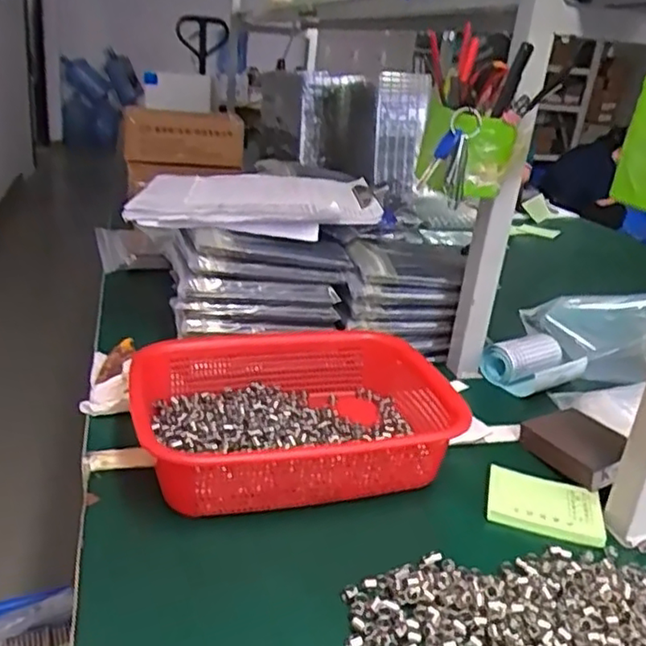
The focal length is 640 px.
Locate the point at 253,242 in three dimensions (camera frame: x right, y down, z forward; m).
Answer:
(-0.081, -0.094, 0.749)

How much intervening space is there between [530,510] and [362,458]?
161 mm

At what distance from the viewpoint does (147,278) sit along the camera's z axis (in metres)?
1.091

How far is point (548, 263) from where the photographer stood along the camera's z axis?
1786 millimetres

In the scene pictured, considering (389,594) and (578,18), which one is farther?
(578,18)

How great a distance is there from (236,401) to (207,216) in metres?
0.240

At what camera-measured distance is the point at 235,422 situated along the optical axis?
0.587 meters

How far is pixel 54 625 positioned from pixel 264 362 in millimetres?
723

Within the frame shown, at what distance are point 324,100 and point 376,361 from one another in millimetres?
1643

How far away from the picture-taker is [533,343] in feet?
2.762

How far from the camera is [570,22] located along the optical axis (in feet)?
2.239

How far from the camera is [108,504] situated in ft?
1.734

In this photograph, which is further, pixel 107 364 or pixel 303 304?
pixel 303 304

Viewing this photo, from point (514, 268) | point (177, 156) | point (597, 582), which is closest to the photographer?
point (597, 582)

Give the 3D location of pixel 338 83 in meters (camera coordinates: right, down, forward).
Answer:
(0.050, -0.800, 2.145)

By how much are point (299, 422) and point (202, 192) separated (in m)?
0.403

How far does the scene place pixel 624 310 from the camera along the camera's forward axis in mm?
877

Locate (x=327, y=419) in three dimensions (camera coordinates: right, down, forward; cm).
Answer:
(0.4, 9.5, 63.2)

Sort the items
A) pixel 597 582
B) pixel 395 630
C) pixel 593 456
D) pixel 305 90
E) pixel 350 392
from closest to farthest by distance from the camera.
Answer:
pixel 395 630 → pixel 597 582 → pixel 593 456 → pixel 350 392 → pixel 305 90

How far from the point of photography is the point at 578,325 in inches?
38.01

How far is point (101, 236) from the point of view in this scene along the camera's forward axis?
120.2cm

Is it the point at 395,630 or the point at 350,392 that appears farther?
the point at 350,392

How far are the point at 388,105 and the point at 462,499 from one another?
5.002ft
